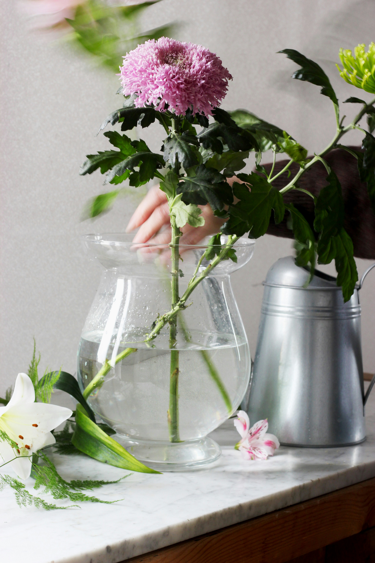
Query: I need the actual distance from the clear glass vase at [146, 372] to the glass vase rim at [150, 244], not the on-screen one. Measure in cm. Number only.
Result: 13.6
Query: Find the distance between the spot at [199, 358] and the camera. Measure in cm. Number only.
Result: 87.9
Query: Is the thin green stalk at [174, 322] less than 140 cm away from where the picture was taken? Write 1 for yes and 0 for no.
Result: 1
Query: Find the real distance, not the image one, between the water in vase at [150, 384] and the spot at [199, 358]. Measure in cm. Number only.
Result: 5.9
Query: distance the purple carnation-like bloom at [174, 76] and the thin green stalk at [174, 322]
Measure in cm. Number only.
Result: 25.3
